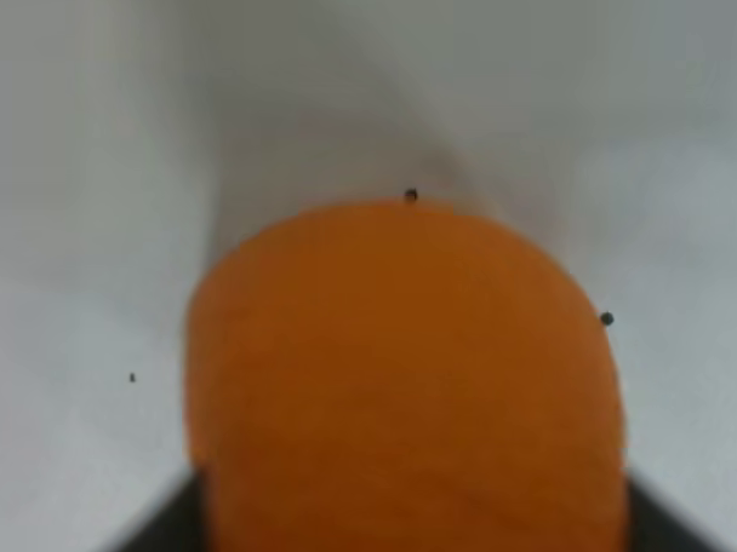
<question>Is pixel [233, 41] at less than 7 cm from the camera? Answer yes or no.</question>
<answer>no</answer>
<question>Depth estimate for pixel [186, 276], please. Report lengths in centimetres. Leave out the unit.</question>
<answer>13.3</answer>
<question>What's the camera's distance to pixel [250, 74] (centimetres)? Leave out the unit.</question>
<answer>12.0</answer>
<question>Is pixel [96, 51] less than 20 cm out from the lens? Answer yes or no.</question>
<answer>yes</answer>
<question>Straight-line distance, pixel [186, 276] to pixel [233, 41] (centimetres)? Leave out the unit.</question>
<answer>4.2</answer>
<question>How far is pixel [572, 155] from me, looking through this camera (centimetres)? Leave out the unit.</question>
<answer>12.2</answer>
<question>What's the z-distance of pixel [150, 216] from the camera (centimetres)? Leave out the unit.</question>
<answer>12.9</answer>
<question>What's the depth of pixel [393, 155] in this frame (centimetres)? Leave out the unit.</question>
<answer>12.3</answer>
